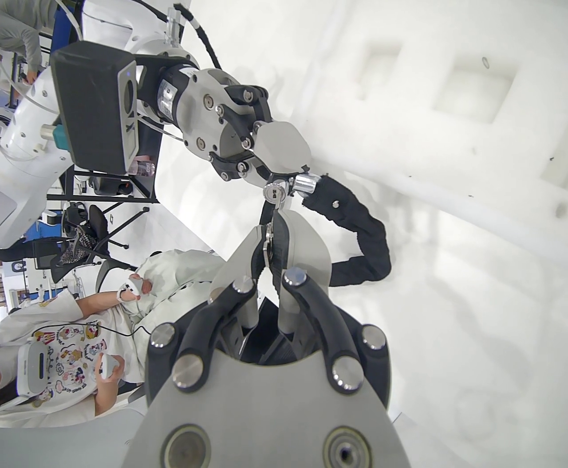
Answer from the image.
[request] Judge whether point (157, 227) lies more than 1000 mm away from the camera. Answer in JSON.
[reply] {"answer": true}
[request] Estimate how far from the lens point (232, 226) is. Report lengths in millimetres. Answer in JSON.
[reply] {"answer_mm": 394}
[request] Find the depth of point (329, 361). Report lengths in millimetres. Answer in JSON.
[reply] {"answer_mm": 61}
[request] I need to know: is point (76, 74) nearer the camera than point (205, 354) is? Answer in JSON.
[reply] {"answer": false}
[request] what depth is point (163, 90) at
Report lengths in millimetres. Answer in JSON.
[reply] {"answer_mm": 183}
